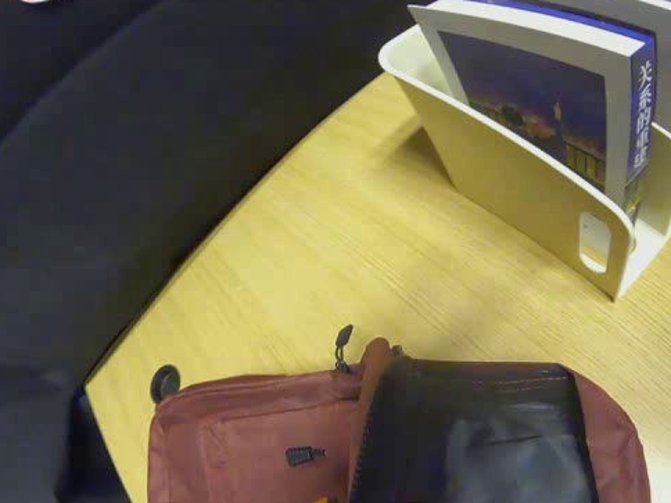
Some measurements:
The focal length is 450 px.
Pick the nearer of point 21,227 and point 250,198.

Point 21,227

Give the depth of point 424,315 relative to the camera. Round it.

42 cm

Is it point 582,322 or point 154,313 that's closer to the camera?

Point 582,322

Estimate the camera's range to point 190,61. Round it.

39 cm

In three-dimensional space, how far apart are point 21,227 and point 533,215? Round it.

50 cm

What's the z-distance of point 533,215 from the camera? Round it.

36 cm

